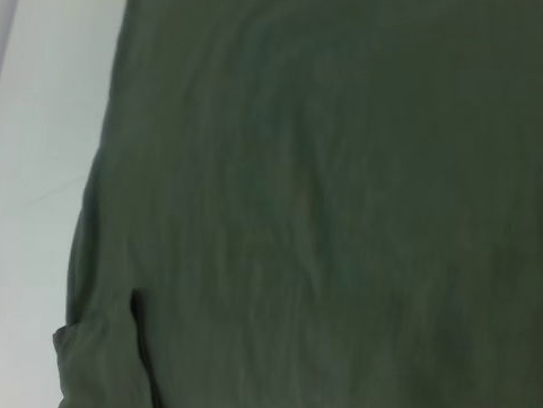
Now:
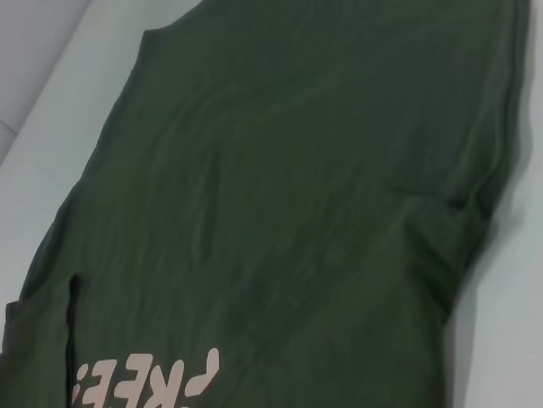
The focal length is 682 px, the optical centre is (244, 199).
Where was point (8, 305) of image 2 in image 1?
[55, 335]
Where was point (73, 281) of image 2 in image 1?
[134, 301]
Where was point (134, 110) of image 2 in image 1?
[146, 44]
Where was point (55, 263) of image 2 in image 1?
[99, 270]
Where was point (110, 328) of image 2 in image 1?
[208, 377]
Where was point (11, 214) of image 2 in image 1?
[19, 191]
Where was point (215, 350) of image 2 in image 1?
out of view
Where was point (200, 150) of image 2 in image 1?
[267, 104]
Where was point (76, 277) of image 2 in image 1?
[135, 295]
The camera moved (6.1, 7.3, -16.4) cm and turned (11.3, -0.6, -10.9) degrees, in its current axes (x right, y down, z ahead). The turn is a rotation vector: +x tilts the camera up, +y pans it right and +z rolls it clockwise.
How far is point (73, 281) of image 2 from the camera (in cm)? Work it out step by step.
Same point in image 1: (134, 301)
Lens distortion: small
Corrected for the turn = (134, 301) rotated by (-11.3, 0.6, 10.9) degrees = (105, 420)
Disparity in y = 420 - 281 = 139 px
Pixels from centre = 420 - 199 = 221 px
Depth = (focal length × move down - pixels from centre × move ahead) / disparity = (682 × 7.3 - 221 × (-16.4)) / 139 = (4978.6 - (-3624.4)) / 139 = 8603 / 139 = 61.9 cm
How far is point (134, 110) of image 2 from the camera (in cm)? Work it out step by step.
Same point in image 1: (146, 44)
Lens distortion: small
Corrected for the turn = (146, 44) rotated by (-11.3, 0.6, 10.9) degrees = (173, 166)
Disparity in y = 166 - 110 = 56 px
Pixels from centre = 166 - 199 = -33 px
Depth = (focal length × move down - pixels from centre × move ahead) / disparity = (682 × 7.3 - (-33) × (-16.4)) / 56 = (4978.6 - 541.2) / 56 = 4437.4 / 56 = 79.2 cm
